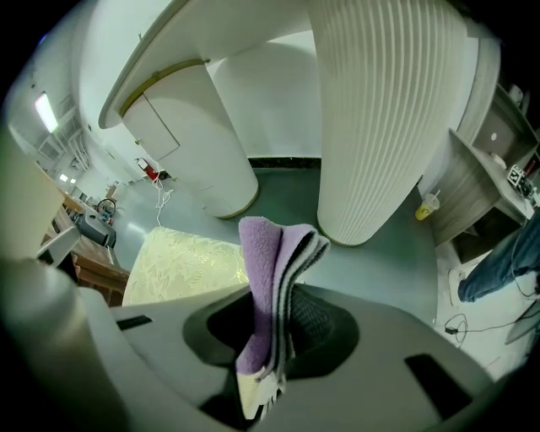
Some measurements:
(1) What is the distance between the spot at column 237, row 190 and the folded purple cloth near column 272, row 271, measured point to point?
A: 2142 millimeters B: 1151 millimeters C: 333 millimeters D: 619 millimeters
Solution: D: 619 millimeters
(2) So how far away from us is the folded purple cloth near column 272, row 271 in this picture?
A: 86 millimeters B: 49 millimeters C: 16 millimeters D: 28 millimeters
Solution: A: 86 millimeters
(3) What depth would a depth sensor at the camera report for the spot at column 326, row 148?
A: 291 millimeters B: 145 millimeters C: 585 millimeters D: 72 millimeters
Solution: A: 291 millimeters
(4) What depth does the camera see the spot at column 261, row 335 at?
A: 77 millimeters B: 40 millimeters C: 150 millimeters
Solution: A: 77 millimeters
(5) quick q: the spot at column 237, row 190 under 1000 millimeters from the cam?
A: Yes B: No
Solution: A: Yes
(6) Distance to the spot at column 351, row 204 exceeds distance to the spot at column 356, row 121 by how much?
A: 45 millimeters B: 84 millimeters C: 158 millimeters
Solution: C: 158 millimeters
